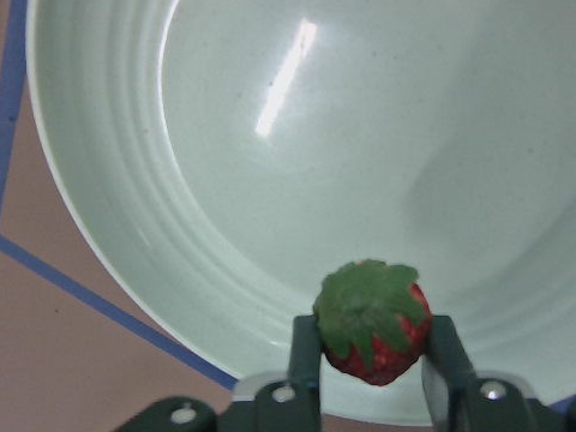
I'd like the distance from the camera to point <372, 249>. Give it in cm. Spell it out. Nineteen centimetres
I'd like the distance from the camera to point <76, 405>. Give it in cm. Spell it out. Thirty-one centimetres
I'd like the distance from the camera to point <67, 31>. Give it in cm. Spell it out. Seventeen centimetres
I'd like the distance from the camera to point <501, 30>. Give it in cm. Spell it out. Fourteen centimetres
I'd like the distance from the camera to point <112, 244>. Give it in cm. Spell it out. Twenty centimetres
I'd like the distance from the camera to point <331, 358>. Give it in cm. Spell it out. Fourteen centimetres
